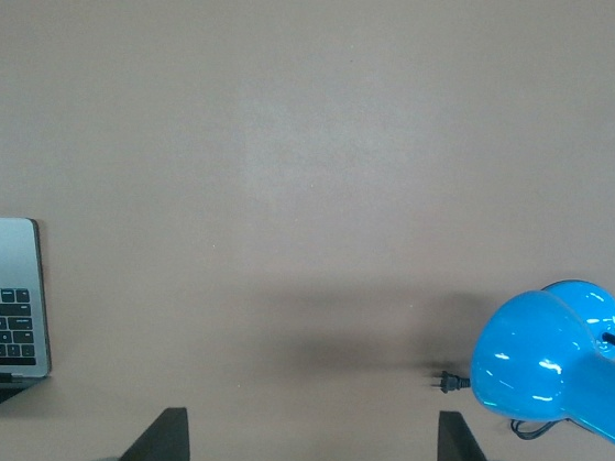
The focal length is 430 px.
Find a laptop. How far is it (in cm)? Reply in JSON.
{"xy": [19, 321], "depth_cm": 55.0}
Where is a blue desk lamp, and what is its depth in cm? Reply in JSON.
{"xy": [545, 365], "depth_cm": 32.5}
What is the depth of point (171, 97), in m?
0.52
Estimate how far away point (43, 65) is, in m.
0.51
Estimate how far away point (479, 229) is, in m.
0.55
